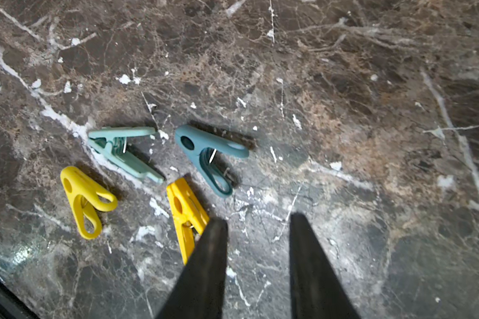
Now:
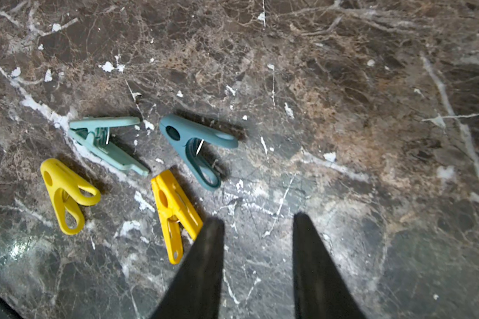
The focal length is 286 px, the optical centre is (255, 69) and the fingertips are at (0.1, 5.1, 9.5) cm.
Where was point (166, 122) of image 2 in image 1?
[180, 132]
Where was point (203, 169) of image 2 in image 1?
[215, 177]
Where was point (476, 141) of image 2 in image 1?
[473, 151]
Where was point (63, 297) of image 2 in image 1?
[80, 299]
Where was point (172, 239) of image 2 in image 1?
[186, 243]
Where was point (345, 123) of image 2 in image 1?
[350, 134]
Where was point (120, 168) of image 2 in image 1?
[136, 176]
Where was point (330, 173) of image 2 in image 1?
[336, 181]
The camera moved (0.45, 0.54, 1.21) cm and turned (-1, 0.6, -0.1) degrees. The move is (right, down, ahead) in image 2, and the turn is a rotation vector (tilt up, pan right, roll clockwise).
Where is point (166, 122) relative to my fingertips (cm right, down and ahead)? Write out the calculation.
Same point in image 1: (180, 132)
Lens distortion: small
With the camera's turn undone = (180, 132) rotated by (1, -0.6, 0.1) degrees = (177, 127)
Parallax in x = 177 - 166 = 11 px
Pixels from centre = 177 - 255 = -78 px
Depth = (focal length * move right - pixels from centre * move ahead) / parallax = (286 * 0.45 - (-78) * 1.21) / 11 = (128.7 - (-94.38)) / 11 = 223.08 / 11 = 20.3 cm
Right of the camera: about -6.4 cm
Down from the camera: about 3.5 cm
From the fingertips = (right, down, depth) - fingertips = (-6.4, 3.5, 20.3) - (0.1, 5.1, 9.5) = (-6.5, -1.6, 10.8) cm
If I closed now, would that point be between the fingertips? no
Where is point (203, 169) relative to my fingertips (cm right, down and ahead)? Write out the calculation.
Same point in image 1: (215, 177)
Lens distortion: small
With the camera's turn undone = (215, 177) rotated by (1, -0.6, 0.1) degrees = (212, 171)
Parallax in x = 212 - 203 = 9 px, too small to triangulate
Depth: about 19.2 cm
Right of the camera: about -3.6 cm
Down from the camera: about 6.3 cm
From the fingertips = (right, down, depth) - fingertips = (-3.6, 6.3, 19.2) - (0.1, 5.1, 9.5) = (-3.7, 1.2, 9.7) cm
If I closed now, would that point be between the fingertips? no
